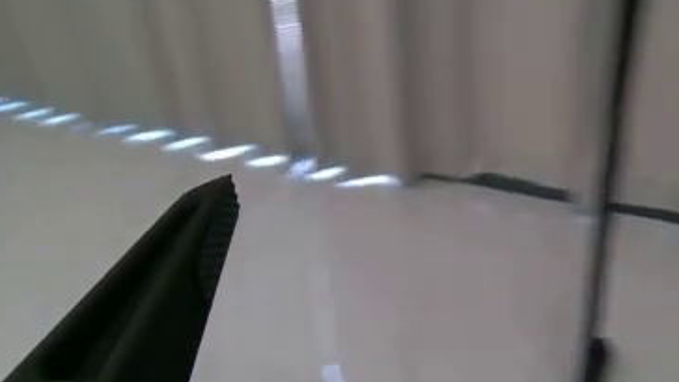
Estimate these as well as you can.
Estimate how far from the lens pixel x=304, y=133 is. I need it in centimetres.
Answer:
196.6 cm.
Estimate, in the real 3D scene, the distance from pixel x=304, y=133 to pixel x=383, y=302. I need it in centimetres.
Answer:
The distance is about 77.8 cm.
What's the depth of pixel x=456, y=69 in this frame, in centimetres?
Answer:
Roughly 170.7 cm from the viewpoint.
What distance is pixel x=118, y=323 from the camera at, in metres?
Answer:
The camera is 0.170 m from pixel x=118, y=323.
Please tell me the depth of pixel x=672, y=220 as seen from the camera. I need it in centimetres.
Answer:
Looks like 151.1 cm.
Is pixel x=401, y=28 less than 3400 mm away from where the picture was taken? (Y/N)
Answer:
Y
